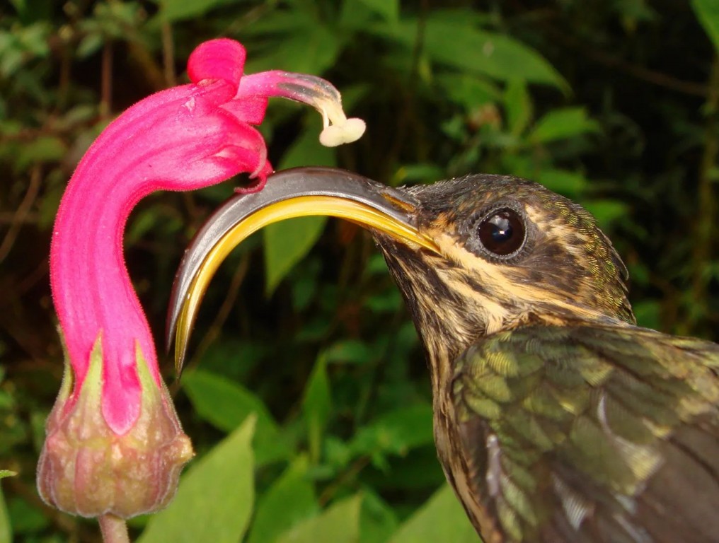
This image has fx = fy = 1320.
Q1. Which one is less deep in the scene, the pink flower or the green leaf at 475,48?
A1. pink flower

Q2. the point at 682,405 further than 0.064 m from cam
(yes/no)
A2. yes

Q3. Guess how far the point at 626,457 is from the lens. Use metres. Digits only.
A3. 0.146

Q4. Looking at this photo, is the point at 674,33 or the point at 523,263 farther from where the picture was taken?
A4. point at 674,33

